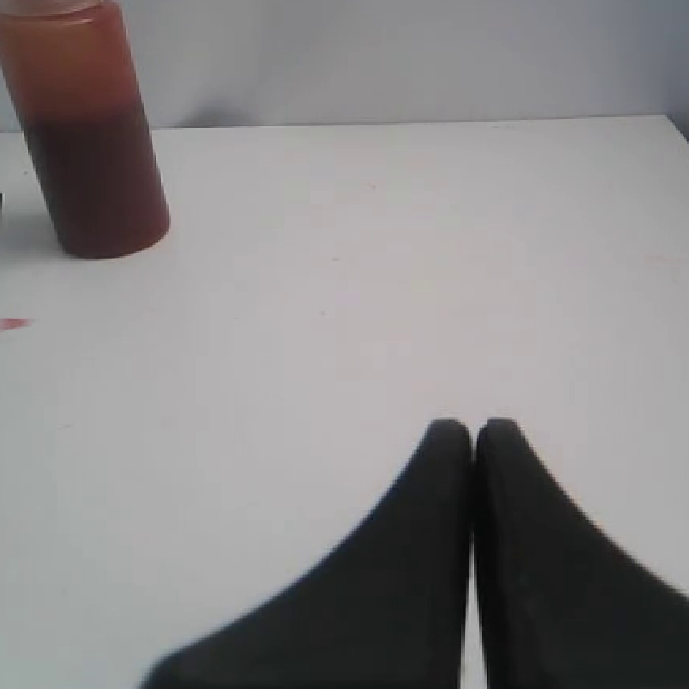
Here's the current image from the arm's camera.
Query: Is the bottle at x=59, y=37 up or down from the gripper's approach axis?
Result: Up.
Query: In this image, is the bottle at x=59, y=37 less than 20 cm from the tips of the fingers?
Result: No.
